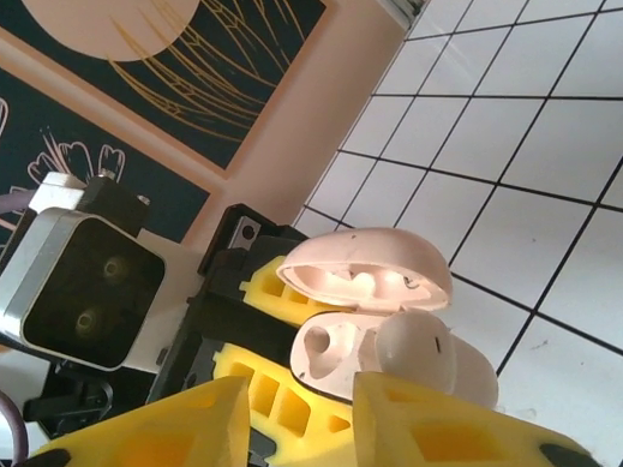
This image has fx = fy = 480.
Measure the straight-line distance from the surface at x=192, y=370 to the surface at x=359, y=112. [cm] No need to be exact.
64 cm.
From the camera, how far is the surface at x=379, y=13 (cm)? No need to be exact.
79 cm.
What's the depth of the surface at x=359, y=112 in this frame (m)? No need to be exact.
0.74 m.
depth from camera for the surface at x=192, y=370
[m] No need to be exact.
0.16 m.
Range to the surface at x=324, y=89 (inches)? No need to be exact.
31 in.
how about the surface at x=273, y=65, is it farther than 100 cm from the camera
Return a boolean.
False
